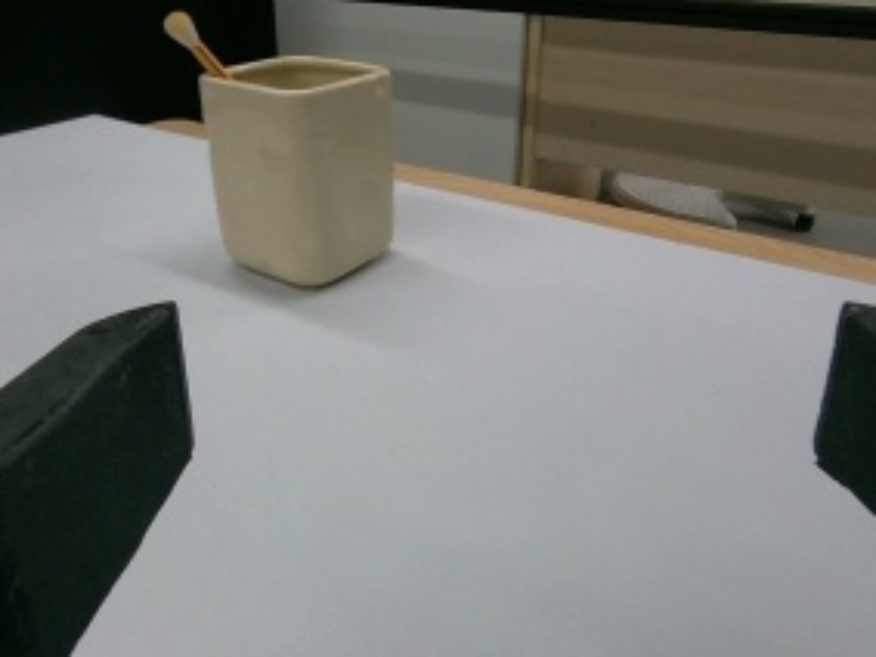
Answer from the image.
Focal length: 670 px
A gripper closing on the cup needs an opening of about 3.7 inches.
The camera depth at the thin wooden stick is 13.0 inches.
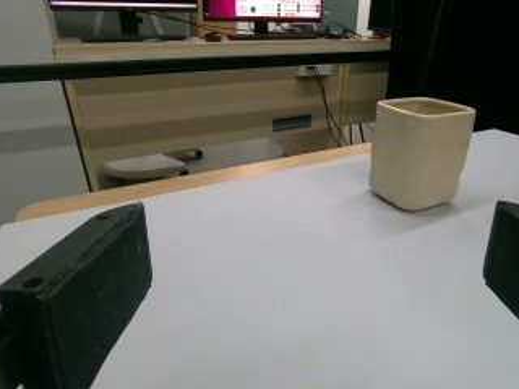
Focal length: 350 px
A gripper closing on the cream square cup needs an opening of about 3.9 inches.
The camera depth at the wooden desk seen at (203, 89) is 56.2 inches.
